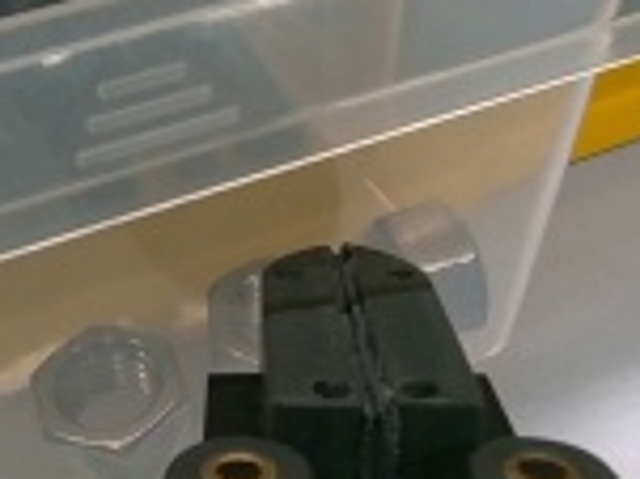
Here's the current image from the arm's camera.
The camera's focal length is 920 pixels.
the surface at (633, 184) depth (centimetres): 21.5
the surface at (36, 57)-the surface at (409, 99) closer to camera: surface at (36, 57)
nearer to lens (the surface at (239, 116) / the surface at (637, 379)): surface at (239, 116)
